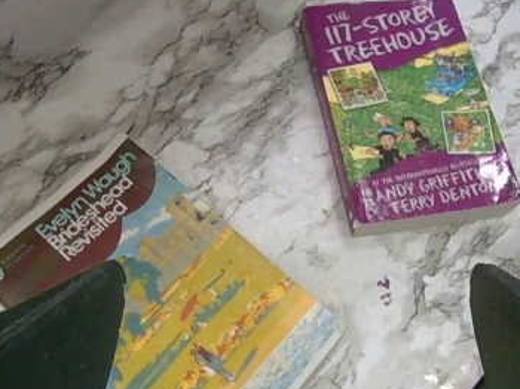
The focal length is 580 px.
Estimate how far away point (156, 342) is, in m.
0.346
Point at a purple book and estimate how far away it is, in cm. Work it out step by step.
Position in the image: (418, 150)
Edge pixels: (326, 130), (484, 91)
Span in the image = sqrt((484 - 326)^2 + (130 - 91)^2) = 163 px
Actual span ≈ 13.4 cm
Distance = focal length * actual span / span in the image = 580 * 13.4 / 163 = 47.7 cm
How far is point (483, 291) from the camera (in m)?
0.138
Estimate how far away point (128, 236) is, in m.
0.368
